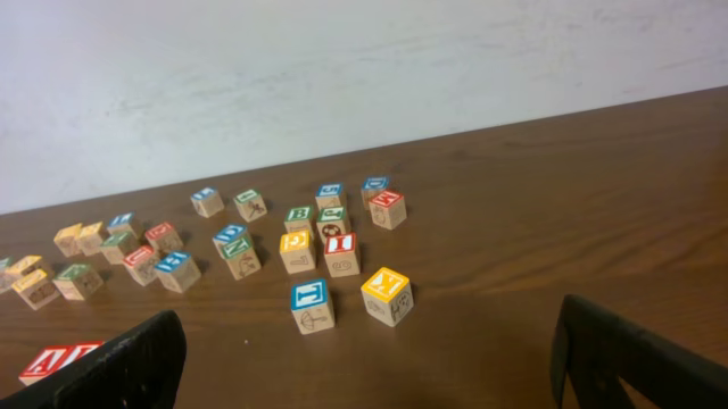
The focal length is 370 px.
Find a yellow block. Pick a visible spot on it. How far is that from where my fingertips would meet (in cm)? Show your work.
Where the fingertips would meet: pixel (359, 338), depth ≈ 9.5 cm
Yellow block: pixel (388, 282), depth ≈ 30.5 cm
Forward = object depth − fingertip depth = 30.5 − 9.5 = 21.0 cm
Right of the fingertips ≈ 2.3 cm
Down from the fingertips ≈ 3.1 cm
Total distance = √(forward² + right² + down²) = √(21.0² + 2.3² + 3.1²) = 21.4 cm
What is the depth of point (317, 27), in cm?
53.2
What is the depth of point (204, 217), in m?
0.529
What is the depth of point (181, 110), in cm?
59.7
